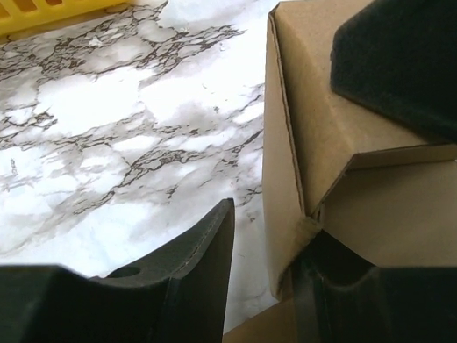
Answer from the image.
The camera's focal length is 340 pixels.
the yellow basket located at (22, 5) axial distance ahead of gripper (m) = 0.109
left/right shift for the yellow basket (m; positive means right) = -0.135
the box located at (326, 181) L-R distance from jaws (m; use signs: + is right) = +0.017
